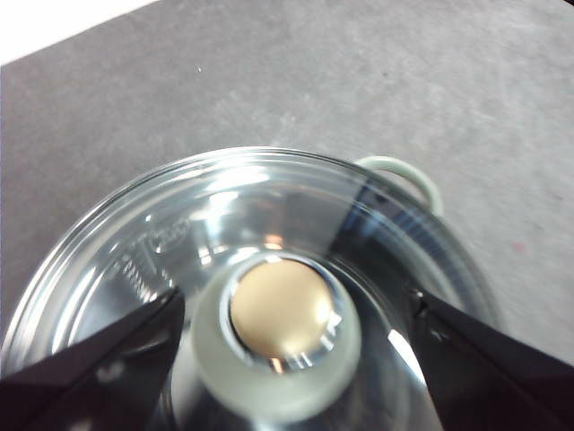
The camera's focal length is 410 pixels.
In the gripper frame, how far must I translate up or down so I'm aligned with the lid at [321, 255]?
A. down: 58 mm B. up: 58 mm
A
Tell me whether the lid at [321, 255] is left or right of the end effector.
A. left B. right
B
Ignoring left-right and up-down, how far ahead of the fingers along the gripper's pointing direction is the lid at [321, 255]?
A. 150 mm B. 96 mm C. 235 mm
A
